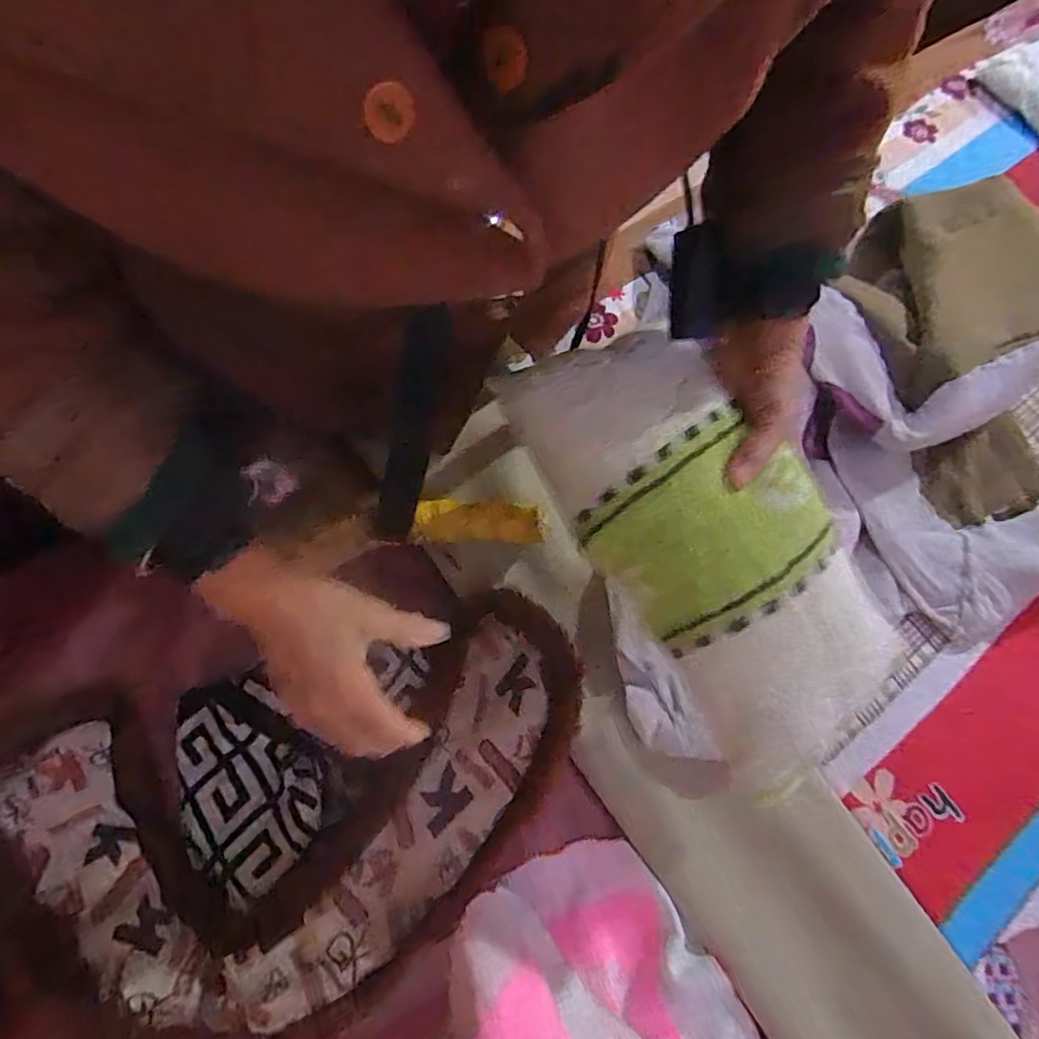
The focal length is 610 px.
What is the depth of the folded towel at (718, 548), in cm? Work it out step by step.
Endpoints: (550, 357), (822, 766)
True span ≈ 31.5 cm
Span in the image = √((822 − 550)² + (766 − 357)²) = 491 px
Depth = focal length × true span / span in the image = 610 × 31.5 / 491 = 39.1 cm
